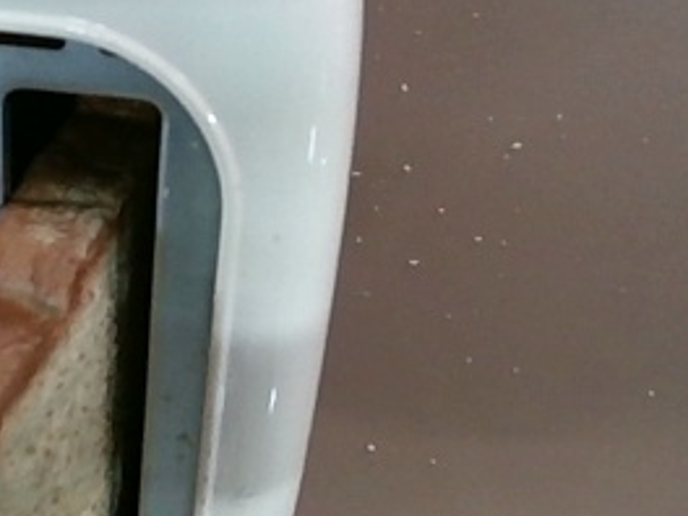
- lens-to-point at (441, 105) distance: 0.329 m
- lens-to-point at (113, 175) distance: 0.168 m
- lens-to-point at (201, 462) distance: 0.185 m
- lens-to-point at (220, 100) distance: 0.150 m
